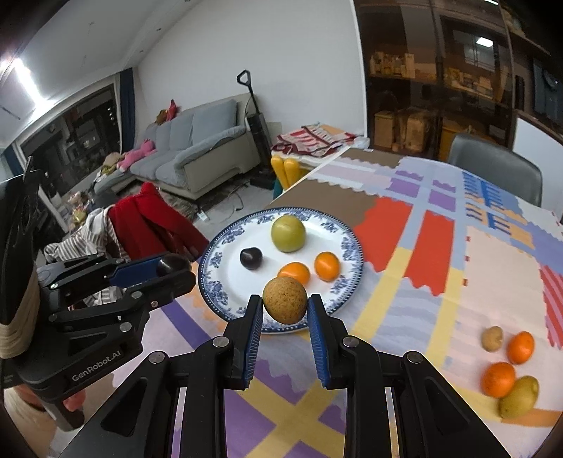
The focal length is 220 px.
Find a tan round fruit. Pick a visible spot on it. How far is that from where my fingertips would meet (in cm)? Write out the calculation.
Where the fingertips would meet: at (286, 303), depth: about 12.9 cm
Tan round fruit: at (284, 296), depth: about 10.9 cm
Forward = object depth - fingertip depth = 10.9 - 12.9 = -2.0 cm
Right of the fingertips: about -0.1 cm
Down from the fingertips: about -0.9 cm
Distance = sqrt(forward^2 + right^2 + down^2) = sqrt((-2.0)^2 + (-0.1)^2 + (-0.9)^2) = 2.2 cm
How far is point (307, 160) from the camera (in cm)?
116.7
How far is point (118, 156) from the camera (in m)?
2.811
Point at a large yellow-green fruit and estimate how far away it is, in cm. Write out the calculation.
Position in the image: (288, 234)
Edge pixels: (288, 215), (288, 252)
Size in the image = 252 - 215 = 37 px
Real size: about 4.9 cm
Depth = focal length * real size / size in the image = 220 * 4.9 / 37 = 29.1 cm
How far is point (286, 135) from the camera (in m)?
1.396
